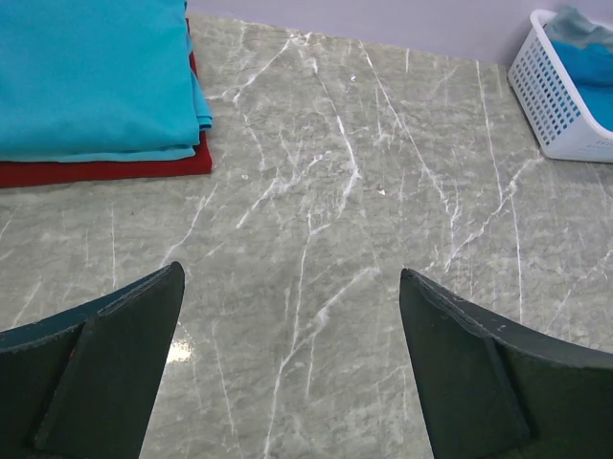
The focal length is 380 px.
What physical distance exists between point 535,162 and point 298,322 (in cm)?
49.4

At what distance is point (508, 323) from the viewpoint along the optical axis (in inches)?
3.54

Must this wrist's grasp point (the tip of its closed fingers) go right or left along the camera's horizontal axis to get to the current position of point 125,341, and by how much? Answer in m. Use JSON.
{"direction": "left", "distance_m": 0.043}

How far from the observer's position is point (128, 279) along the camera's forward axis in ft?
1.152

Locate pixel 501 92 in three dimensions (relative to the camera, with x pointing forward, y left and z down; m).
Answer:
(0.667, -0.353, -0.251)

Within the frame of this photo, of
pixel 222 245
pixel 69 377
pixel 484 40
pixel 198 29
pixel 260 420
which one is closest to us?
pixel 69 377

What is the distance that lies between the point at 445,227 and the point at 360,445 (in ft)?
0.935

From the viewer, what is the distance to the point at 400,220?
47.6cm

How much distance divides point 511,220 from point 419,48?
33.9 centimetres

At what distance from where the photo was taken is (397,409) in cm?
37.3

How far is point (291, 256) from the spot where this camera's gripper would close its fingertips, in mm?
261

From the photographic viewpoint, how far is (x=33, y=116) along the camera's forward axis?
0.307 metres

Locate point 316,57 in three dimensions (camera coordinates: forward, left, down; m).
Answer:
(0.560, -0.017, -0.262)

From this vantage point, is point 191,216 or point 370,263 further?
point 370,263

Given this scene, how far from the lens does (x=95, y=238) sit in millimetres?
358

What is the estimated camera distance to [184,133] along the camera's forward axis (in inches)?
14.07

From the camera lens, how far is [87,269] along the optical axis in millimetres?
345

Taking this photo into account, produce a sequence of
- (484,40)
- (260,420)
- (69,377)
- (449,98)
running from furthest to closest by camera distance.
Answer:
(484,40), (449,98), (260,420), (69,377)

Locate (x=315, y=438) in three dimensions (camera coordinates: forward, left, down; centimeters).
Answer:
(34.0, -1.0, 18.9)

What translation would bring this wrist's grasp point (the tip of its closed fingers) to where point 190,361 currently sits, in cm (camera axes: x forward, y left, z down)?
(18.8, 9.8, 10.0)

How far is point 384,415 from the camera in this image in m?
0.367

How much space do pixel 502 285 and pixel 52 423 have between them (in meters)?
0.508

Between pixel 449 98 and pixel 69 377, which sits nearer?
pixel 69 377

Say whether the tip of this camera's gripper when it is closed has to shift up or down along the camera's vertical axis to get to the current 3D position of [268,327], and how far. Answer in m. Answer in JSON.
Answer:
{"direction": "down", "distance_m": 0.077}

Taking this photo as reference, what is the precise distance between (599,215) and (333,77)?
48.0 cm

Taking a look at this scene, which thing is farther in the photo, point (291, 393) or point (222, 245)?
point (222, 245)

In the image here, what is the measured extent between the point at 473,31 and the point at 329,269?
51.3 cm
